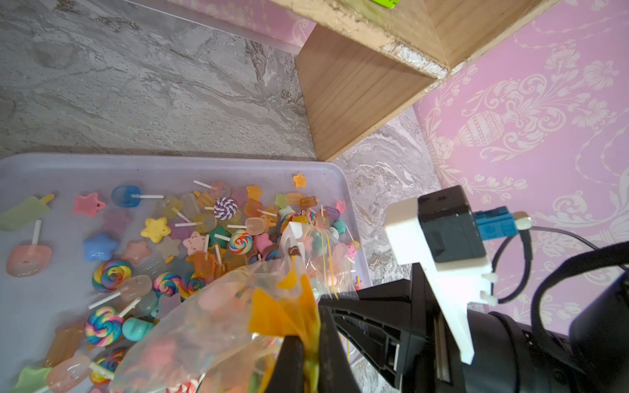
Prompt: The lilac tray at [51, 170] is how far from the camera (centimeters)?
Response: About 19.4 centimeters from the camera.

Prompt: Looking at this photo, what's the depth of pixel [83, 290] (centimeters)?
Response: About 18.4 centimeters.

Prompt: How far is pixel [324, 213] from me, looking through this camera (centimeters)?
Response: Roughly 33.7 centimeters from the viewpoint.

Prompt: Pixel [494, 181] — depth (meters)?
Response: Looks like 0.556 meters.

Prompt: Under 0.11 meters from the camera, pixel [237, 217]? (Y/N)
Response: N

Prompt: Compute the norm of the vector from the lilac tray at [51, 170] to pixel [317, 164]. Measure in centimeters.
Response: Roughly 29.0 centimeters in a straight line.

